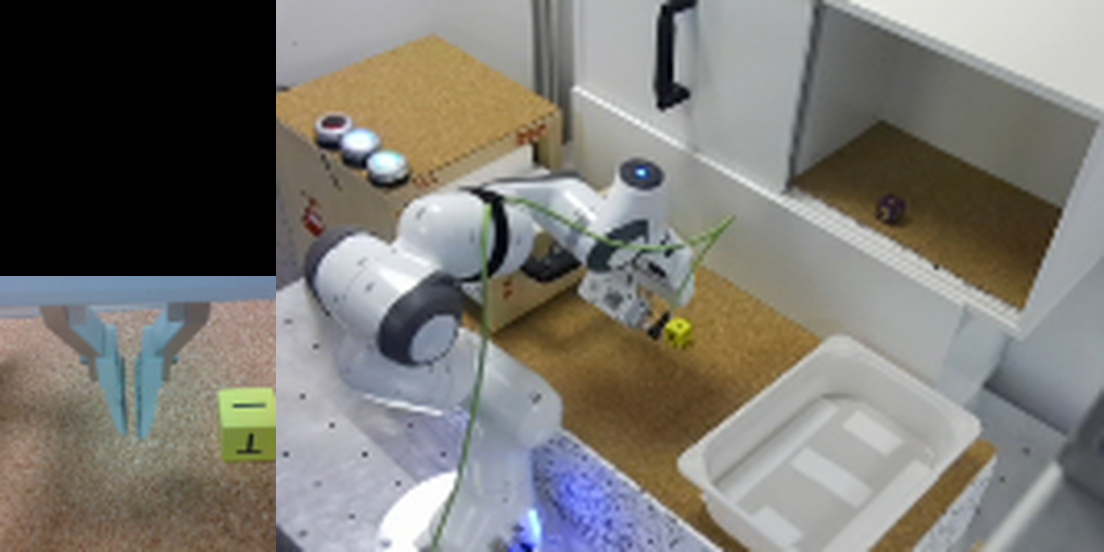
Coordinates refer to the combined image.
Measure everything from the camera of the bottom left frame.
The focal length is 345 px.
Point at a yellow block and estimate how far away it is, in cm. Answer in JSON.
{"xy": [248, 425], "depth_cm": 20.0}
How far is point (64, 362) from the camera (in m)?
0.32
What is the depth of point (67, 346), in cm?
33.6
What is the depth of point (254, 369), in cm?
28.1
